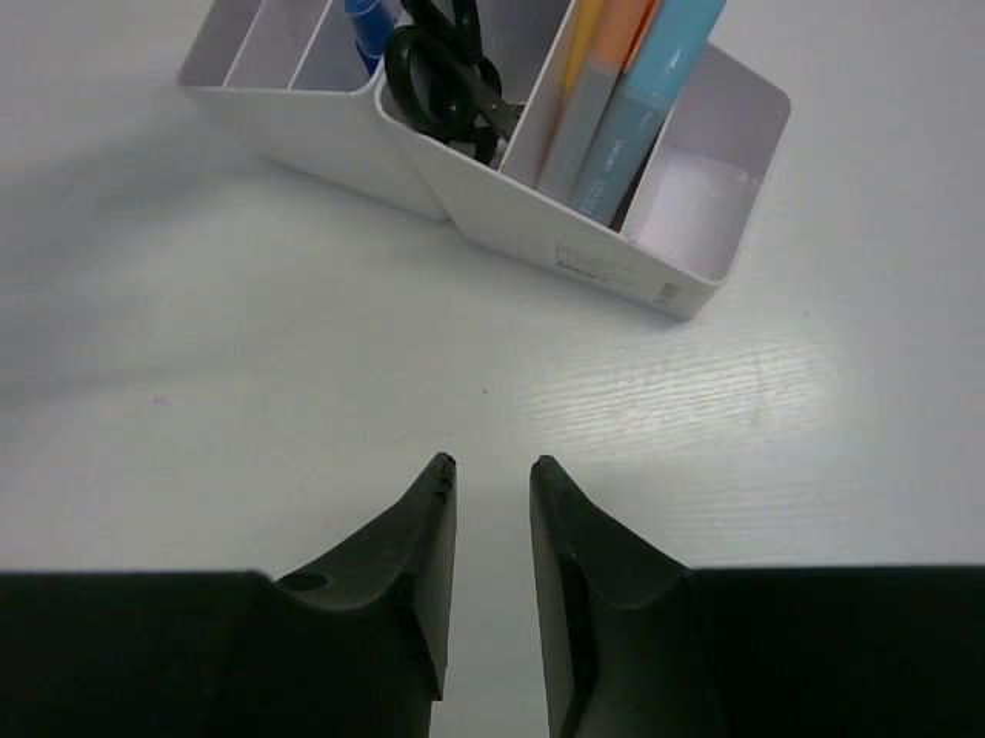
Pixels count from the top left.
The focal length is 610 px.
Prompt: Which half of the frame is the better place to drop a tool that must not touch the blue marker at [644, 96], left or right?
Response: left

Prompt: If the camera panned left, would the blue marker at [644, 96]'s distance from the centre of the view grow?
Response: yes

